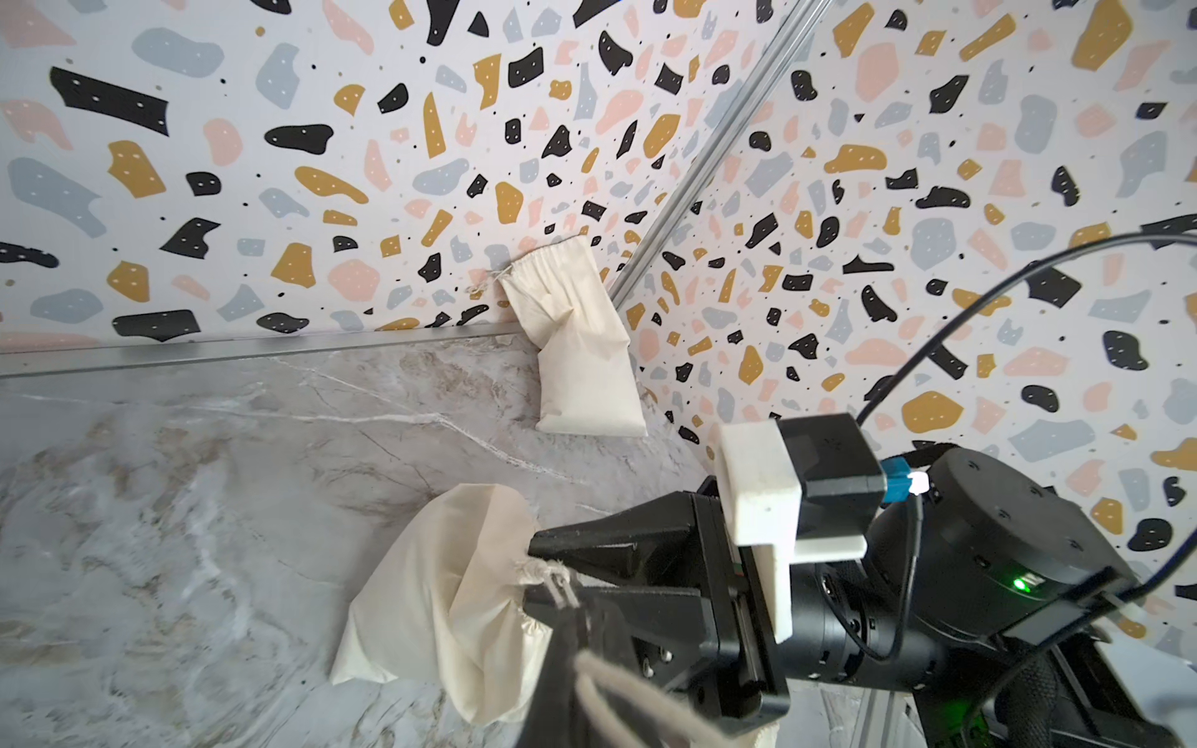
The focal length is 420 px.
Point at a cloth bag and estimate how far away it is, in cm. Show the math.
Position in the image: (550, 282)
Opposite edges: (548, 246), (595, 435)
Size in the image = sqrt((595 - 548)^2 + (435 - 246)^2) = 195 px
Physical size ≈ 27.1 cm
Depth = focal length * physical size / size in the image = 420 * 27.1 / 195 = 58.4 cm
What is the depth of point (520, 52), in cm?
40.5
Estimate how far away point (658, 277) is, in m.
0.819
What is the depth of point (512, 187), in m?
0.515
